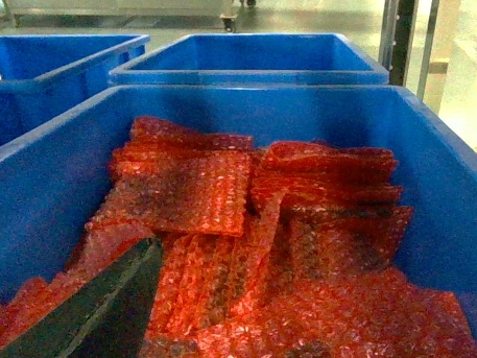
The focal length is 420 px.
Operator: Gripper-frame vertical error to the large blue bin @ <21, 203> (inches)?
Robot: down by 4.5
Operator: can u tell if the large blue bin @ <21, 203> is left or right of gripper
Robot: left
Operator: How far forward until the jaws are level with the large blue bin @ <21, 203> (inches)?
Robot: 6.5
